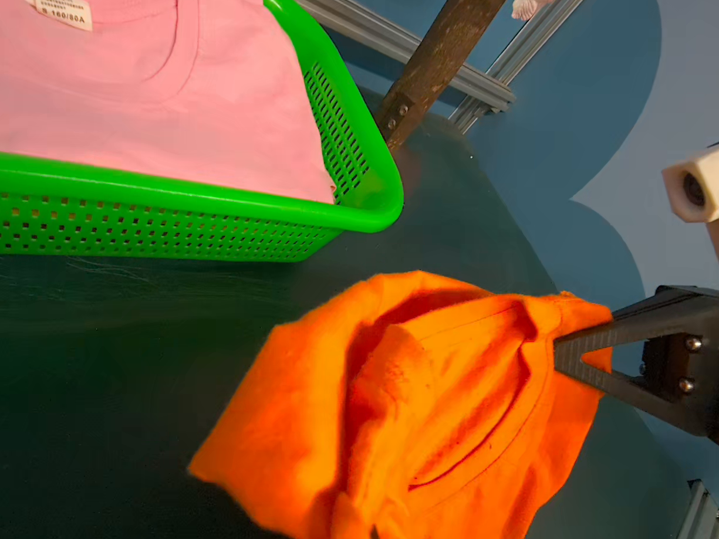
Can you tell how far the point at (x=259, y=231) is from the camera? The camera is 25.5 centimeters from the point at (x=259, y=231).
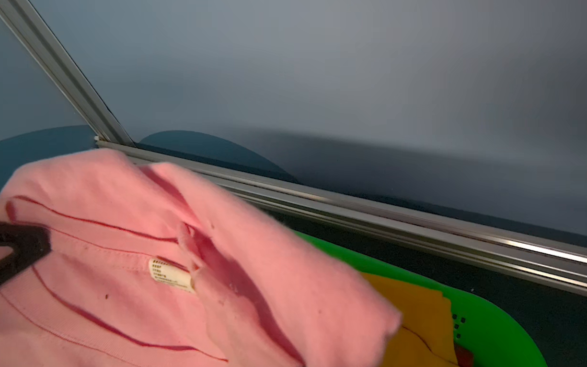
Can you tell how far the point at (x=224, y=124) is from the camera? The camera is 47.0 centimeters from the point at (x=224, y=124).
